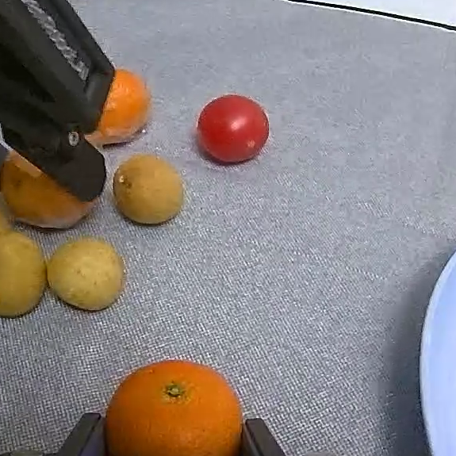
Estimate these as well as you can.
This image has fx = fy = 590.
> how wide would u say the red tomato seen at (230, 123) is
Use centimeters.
3 cm
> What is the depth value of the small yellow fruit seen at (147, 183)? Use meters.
0.22 m
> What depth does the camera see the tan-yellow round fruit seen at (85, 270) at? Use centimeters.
20 cm
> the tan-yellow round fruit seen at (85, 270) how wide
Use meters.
0.03 m
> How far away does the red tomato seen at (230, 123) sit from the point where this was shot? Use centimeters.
25 cm
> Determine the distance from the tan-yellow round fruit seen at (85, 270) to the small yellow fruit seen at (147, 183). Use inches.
2 in
